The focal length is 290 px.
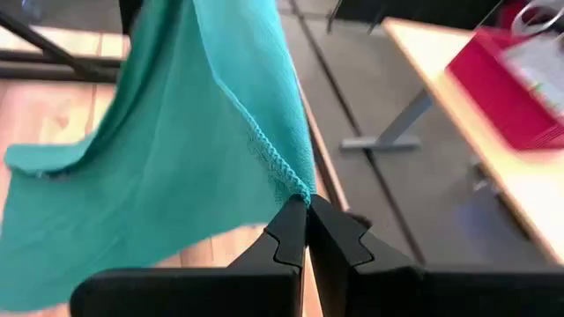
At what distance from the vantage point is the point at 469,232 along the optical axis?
6.731ft

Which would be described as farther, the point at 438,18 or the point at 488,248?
the point at 438,18

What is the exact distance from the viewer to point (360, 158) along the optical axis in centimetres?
215.5

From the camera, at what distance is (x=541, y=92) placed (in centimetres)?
118.8

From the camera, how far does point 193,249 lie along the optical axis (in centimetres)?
52.3

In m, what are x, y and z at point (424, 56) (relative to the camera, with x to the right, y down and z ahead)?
(0.746, -0.526, 1.469)

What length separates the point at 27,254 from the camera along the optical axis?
449 mm

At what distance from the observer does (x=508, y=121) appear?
1.190 m

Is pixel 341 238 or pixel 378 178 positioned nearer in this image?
pixel 341 238

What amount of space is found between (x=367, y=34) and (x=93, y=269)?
139.34 inches

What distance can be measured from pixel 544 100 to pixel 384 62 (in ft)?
6.991

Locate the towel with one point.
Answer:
(167, 167)

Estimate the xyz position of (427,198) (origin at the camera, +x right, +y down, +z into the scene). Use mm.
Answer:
(1102, 297, 2122)

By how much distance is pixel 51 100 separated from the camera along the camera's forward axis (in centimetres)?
62.3

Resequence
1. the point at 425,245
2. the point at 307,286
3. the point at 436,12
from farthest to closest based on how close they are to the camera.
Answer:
the point at 436,12 → the point at 425,245 → the point at 307,286

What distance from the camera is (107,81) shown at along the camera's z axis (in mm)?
687

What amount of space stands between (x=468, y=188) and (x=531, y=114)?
139.1cm

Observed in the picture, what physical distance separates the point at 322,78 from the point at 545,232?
6.400 feet
